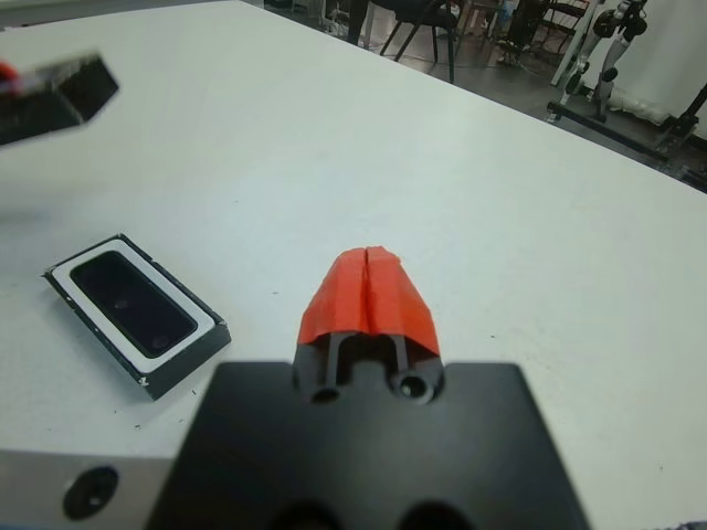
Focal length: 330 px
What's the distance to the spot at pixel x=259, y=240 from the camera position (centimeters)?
roughly 25.1 centimeters
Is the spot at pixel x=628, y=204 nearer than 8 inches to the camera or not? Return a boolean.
false
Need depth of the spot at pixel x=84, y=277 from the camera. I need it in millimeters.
roughly 188 millimeters
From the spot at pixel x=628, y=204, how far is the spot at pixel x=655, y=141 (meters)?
roughly 2.332 meters
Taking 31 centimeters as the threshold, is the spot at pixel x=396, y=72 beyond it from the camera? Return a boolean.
true
